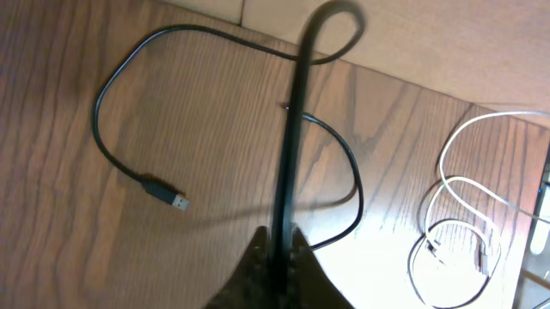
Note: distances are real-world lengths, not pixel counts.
Measured point to point, point (255, 186) and point (289, 279) are twenty-one centimetres apart.
Point (466, 130) has a depth from the camera of thirty-one centimetres.
The camera's distance to point (324, 217) comes out to twenty-nine centimetres.
Along the camera's viewing axis, point (519, 44) is nineteen centimetres out.
